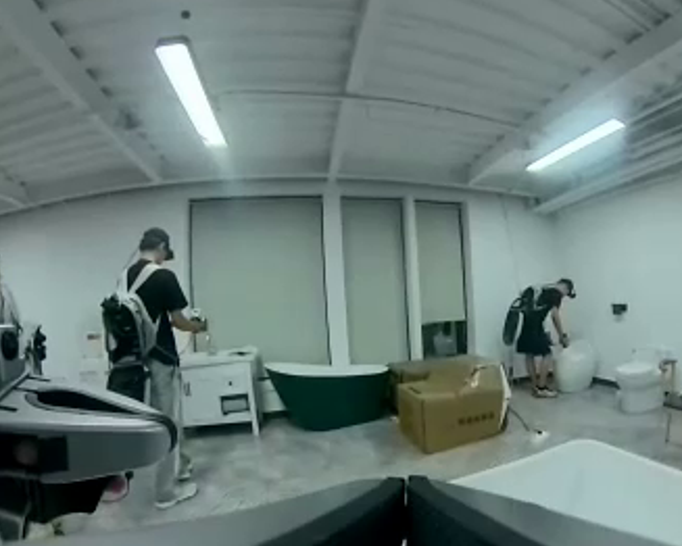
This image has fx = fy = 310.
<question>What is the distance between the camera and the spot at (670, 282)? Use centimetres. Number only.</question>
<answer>220.9</answer>
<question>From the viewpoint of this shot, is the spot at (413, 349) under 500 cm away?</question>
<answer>Yes.</answer>
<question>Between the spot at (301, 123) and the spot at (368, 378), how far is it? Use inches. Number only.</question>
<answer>101.2</answer>
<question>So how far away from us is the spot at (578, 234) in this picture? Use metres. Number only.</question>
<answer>3.563</answer>
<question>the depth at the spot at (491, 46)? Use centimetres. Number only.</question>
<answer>185.2</answer>
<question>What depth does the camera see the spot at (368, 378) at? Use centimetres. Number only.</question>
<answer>308.9</answer>
